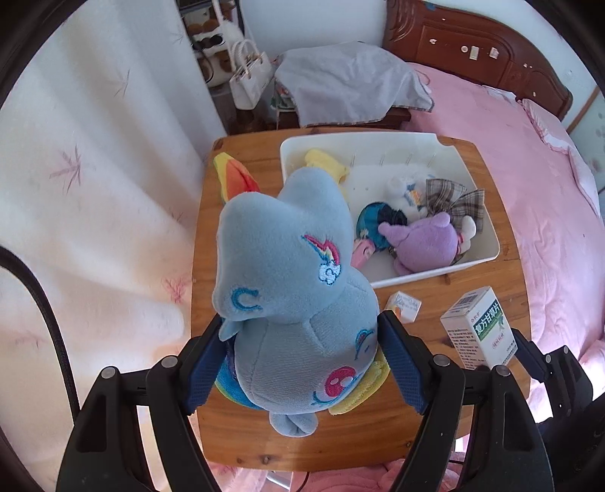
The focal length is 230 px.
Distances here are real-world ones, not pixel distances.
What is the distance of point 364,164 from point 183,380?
41.8 cm

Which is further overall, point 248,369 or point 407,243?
point 407,243

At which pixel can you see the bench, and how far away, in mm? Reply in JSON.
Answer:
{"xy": [252, 444], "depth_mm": 252}

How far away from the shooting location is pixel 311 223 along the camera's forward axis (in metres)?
0.08

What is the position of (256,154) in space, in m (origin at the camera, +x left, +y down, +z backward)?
(0.078, -0.169, -0.378)

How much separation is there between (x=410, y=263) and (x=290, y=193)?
296mm

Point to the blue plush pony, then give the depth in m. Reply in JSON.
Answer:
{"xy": [290, 302], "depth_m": 0.083}

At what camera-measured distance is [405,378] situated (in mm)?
77

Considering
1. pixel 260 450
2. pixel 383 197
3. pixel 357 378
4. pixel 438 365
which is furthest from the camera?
pixel 383 197

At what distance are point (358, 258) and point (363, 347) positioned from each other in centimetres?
26.6

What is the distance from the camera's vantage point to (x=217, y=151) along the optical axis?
0.36 m

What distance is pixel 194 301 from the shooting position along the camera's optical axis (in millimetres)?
294

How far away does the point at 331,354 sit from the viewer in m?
0.09

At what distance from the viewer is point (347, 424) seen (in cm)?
28.9

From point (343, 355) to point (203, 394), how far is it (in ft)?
0.20

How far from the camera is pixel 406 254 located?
0.33 metres

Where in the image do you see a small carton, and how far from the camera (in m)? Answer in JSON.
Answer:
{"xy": [404, 305], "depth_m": 0.337}

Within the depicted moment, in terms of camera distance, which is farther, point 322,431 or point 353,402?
point 322,431

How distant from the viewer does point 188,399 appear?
61 millimetres

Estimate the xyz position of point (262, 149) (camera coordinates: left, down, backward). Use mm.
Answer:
(70, -180, -383)
